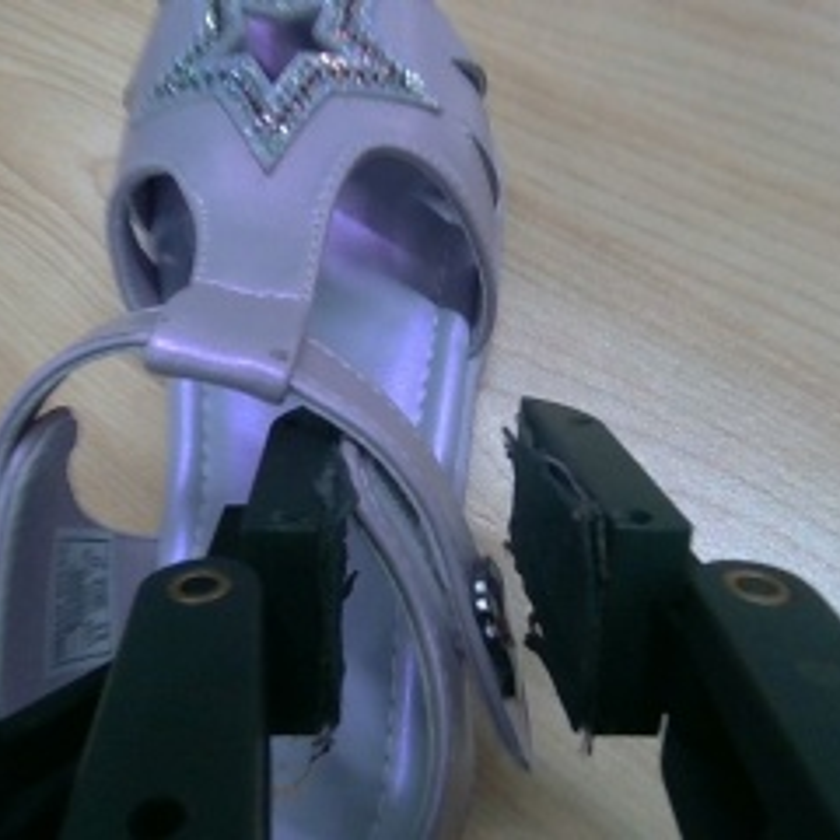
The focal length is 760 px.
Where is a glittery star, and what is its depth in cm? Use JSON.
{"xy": [281, 54], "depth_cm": 11.7}
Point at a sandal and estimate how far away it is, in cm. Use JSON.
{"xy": [309, 218], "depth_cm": 10.6}
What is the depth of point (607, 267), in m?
0.154
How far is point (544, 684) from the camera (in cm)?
13.1
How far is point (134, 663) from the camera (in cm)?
5.9
